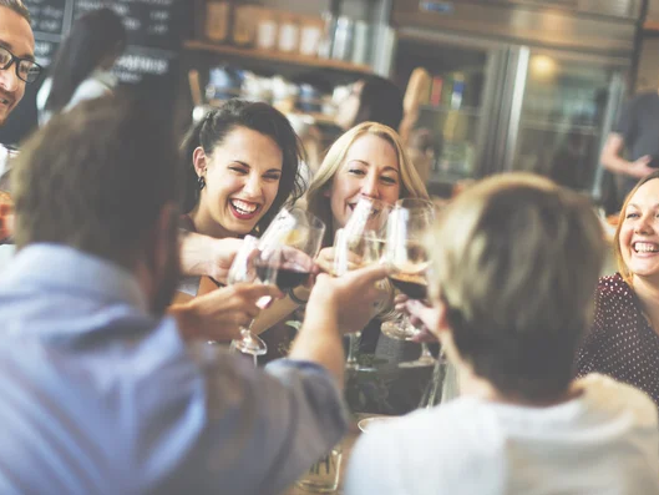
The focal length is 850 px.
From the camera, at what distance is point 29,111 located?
8.80 feet

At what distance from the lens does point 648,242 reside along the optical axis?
2162 mm

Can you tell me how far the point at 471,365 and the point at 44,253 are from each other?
1.64 ft

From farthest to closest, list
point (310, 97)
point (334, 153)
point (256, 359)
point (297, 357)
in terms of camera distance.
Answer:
point (310, 97) > point (334, 153) > point (256, 359) > point (297, 357)

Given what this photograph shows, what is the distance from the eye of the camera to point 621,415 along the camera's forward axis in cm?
102

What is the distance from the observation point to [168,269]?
0.93 meters

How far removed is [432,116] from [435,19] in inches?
29.7

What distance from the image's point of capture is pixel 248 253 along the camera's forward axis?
137 centimetres

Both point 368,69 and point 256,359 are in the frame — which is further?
point 368,69

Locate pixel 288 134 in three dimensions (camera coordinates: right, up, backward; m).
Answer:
(-0.11, 0.30, -2.24)

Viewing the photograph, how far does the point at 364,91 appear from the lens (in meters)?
3.04

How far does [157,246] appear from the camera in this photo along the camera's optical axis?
2.97 ft

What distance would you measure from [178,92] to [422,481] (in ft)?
15.1

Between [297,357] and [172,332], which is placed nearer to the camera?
[172,332]

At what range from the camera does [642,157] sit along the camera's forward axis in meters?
4.29

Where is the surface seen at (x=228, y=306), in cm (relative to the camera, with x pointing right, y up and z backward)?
(-16, -9, -131)

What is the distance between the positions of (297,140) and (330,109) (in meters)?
2.85

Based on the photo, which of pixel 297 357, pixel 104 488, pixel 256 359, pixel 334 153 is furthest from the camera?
pixel 334 153

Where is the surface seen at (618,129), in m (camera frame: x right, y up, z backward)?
(1.50, 0.61, -4.44)

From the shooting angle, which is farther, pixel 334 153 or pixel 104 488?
pixel 334 153

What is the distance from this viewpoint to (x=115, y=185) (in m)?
0.86

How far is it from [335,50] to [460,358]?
14.7ft

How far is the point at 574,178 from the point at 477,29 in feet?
4.00
